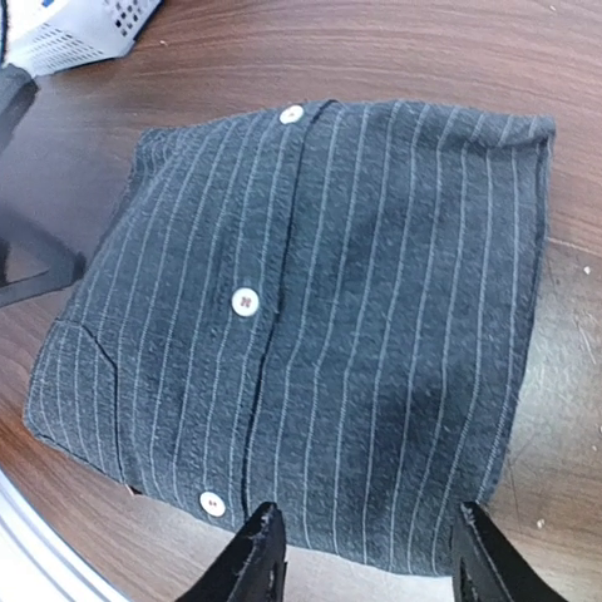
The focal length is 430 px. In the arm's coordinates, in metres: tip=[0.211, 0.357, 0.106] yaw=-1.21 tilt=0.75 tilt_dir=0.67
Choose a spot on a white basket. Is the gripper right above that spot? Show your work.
White basket: pixel (55, 34)
Spot straight below the gripper: (408, 491)
Error right in the picture: about -0.291 m
Error up in the picture: about 0.339 m
Picture right, in the arm's axes = (cos(yaw), sin(yaw)) = (cos(-1.21), sin(-1.21)) = (0.353, -0.936)
Picture up, in the arm's axes = (-sin(yaw), cos(yaw)) = (0.936, 0.353)
Move = error right * picture right + error up * picture up = -0.291 * (0.353, -0.936) + 0.339 * (0.936, 0.353) = (0.215, 0.392) m
Target = tip + move = (0.211, 0.357) + (0.215, 0.392) = (0.426, 0.749) m
Length of the move = sqrt(0.215^2 + 0.392^2) = 0.447 m
Lined up (within 0.02 m)? 0.447 >= 0.02, so no
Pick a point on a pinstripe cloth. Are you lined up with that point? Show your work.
Pinstripe cloth: pixel (381, 226)
Spot straight below the gripper: (408, 491)
Error right in the picture: about -0.007 m
Error up in the picture: about 0.102 m
Picture right, in the arm's axes = (cos(yaw), sin(yaw)) = (cos(-1.21), sin(-1.21)) = (0.353, -0.936)
Picture up, in the arm's axes = (-sin(yaw), cos(yaw)) = (0.936, 0.353)
Move = error right * picture right + error up * picture up = -0.007 * (0.353, -0.936) + 0.102 * (0.936, 0.353) = (0.093, 0.043) m
Target = tip + move = (0.211, 0.357) + (0.093, 0.043) = (0.304, 0.400) m
Length of the move = sqrt(0.093^2 + 0.043^2) = 0.102 m
Lined up (within 0.02 m)? 0.102 >= 0.02, so no
